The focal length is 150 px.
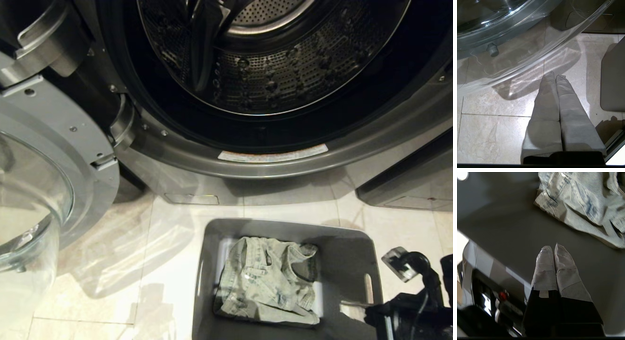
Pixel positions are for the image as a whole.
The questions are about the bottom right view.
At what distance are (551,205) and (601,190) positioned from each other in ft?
0.56

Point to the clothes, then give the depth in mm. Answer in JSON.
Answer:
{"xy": [589, 207], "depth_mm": 360}

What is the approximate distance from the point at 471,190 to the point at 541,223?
193mm

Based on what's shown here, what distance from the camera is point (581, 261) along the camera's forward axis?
0.34 metres

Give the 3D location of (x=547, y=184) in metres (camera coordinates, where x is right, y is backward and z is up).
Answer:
(0.020, -0.455, 0.218)

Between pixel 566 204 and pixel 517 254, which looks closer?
pixel 517 254

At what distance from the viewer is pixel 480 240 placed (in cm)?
30.1

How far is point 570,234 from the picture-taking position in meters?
0.42

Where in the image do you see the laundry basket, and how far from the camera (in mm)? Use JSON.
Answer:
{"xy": [507, 230], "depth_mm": 355}

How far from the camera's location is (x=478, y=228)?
13.02 inches

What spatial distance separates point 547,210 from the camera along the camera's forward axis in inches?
18.66

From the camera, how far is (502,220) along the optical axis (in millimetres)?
384

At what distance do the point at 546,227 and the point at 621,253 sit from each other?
21.0cm

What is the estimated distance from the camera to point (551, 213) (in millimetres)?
467

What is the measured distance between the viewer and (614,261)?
368 mm

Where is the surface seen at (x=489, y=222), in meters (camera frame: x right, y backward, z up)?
(-0.126, -0.362, 0.082)

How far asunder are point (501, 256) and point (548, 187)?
29.1 centimetres

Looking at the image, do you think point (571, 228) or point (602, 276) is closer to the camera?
point (602, 276)
